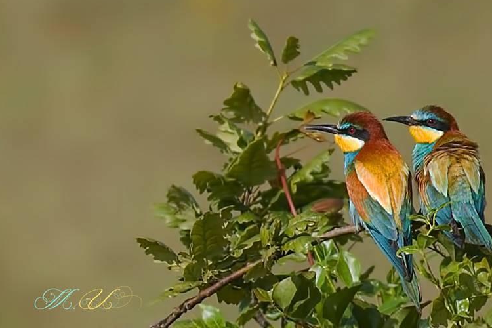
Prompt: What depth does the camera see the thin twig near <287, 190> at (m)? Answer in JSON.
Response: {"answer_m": 1.385}

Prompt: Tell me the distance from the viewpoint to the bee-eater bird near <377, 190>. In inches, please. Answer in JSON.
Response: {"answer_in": 57.7}

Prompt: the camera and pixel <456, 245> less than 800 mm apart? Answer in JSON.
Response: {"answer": false}

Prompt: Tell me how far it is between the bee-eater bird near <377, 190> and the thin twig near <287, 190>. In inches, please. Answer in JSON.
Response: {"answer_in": 4.9}

